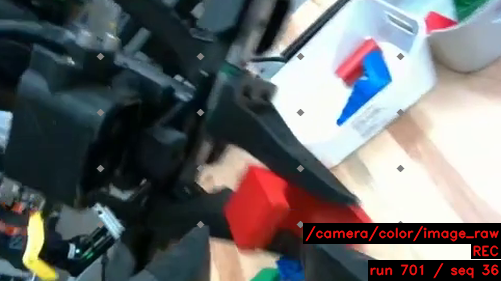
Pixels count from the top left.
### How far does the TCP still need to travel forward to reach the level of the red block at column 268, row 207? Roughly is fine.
Approx. 0.04 m

